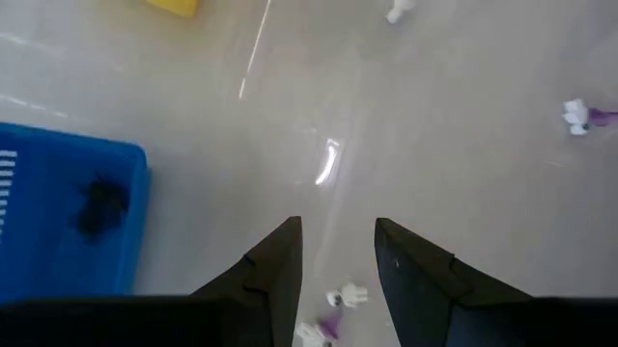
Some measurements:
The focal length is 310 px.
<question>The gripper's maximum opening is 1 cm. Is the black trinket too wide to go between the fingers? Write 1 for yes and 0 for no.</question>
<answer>1</answer>
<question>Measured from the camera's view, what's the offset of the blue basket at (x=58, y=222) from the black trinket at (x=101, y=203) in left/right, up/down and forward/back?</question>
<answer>left: 3.1 cm, down: 1.4 cm, back: 0.3 cm</answer>
